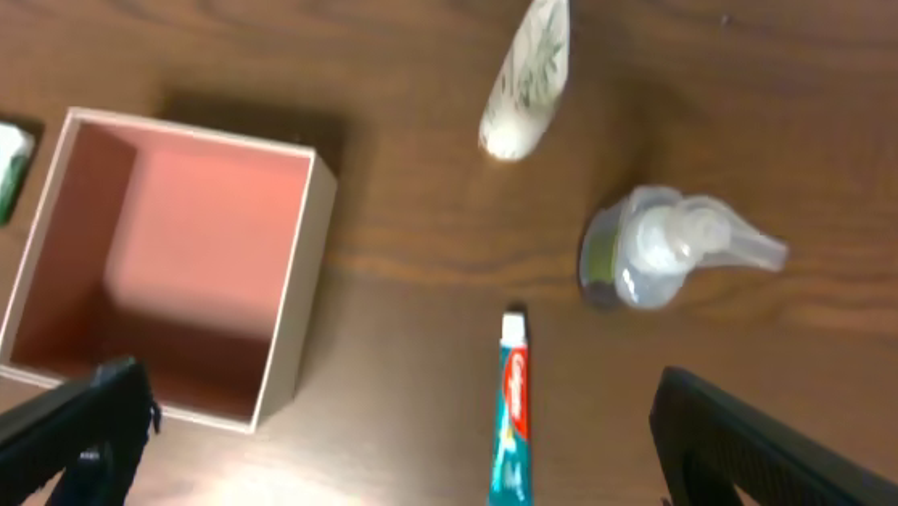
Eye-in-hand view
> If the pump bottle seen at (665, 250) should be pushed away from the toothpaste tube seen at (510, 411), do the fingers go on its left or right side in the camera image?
Left
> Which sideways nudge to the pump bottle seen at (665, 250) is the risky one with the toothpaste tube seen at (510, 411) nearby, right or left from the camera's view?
Left
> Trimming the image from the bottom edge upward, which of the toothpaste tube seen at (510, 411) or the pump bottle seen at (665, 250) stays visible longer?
The pump bottle
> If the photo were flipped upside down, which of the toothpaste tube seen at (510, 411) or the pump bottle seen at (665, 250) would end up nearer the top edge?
The toothpaste tube
